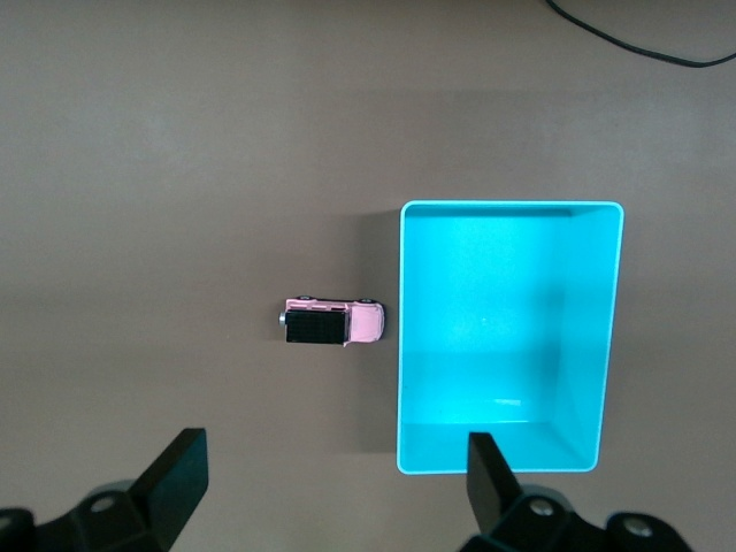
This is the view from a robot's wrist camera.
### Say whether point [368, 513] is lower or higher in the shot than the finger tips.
lower

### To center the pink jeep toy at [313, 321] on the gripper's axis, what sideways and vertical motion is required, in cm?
5.6 cm to the left, then 3.8 cm down

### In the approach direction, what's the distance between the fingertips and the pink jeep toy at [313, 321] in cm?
38.2 cm

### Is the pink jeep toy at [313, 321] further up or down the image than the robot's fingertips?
up

